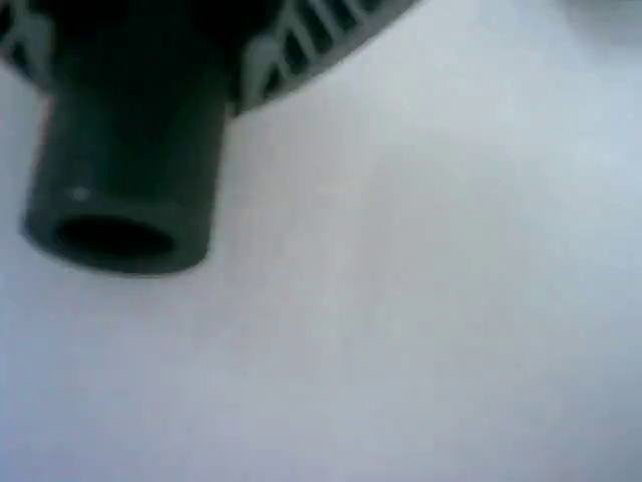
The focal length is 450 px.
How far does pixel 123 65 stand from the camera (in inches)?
2.44

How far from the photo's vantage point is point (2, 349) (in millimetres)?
151

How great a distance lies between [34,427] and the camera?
0.539 ft

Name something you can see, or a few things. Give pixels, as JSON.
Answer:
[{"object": "sleeve", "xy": [121, 192]}]

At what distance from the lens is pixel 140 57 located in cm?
6.3
